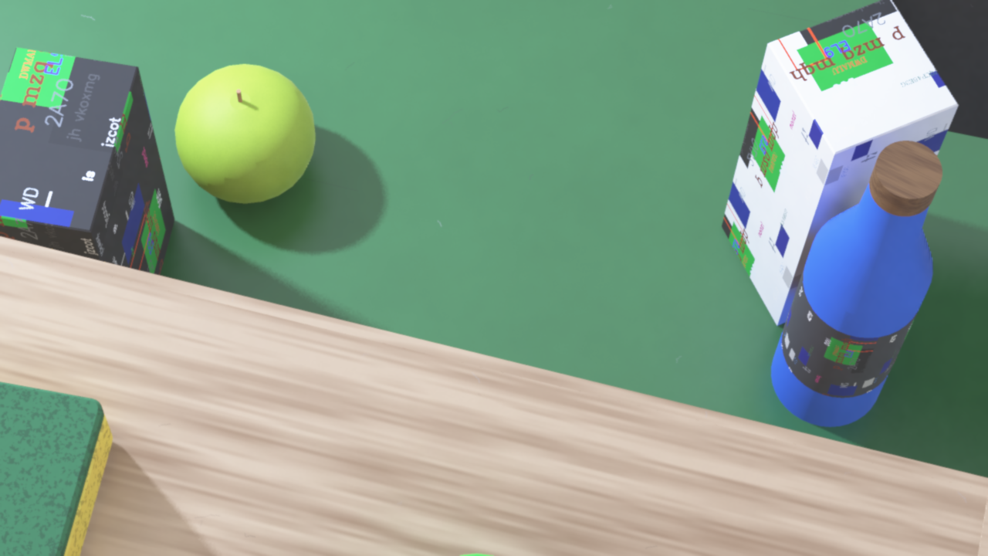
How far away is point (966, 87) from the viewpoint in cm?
110.6

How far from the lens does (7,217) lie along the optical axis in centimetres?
101.6

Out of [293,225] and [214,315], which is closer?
[214,315]

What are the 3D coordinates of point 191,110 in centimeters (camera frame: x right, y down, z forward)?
(-16.4, -9.1, 116.0)

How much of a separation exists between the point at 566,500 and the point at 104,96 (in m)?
0.513

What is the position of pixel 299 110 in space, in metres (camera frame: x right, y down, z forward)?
(-0.106, -0.091, 1.166)

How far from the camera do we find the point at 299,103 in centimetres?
116.8

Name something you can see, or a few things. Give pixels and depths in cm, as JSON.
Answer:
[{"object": "box", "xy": [825, 137], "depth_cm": 101.1}]

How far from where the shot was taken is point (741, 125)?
1.236 meters

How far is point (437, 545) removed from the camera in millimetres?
597

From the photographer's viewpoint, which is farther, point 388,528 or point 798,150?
point 798,150

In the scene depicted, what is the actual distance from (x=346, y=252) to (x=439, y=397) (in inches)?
22.94

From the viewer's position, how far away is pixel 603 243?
1.200 m

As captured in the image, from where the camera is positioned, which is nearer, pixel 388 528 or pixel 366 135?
pixel 388 528

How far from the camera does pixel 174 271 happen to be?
1.186 metres

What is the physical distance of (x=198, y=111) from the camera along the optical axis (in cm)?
115.6

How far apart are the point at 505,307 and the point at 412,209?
80mm

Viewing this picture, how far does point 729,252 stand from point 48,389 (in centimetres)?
64.1
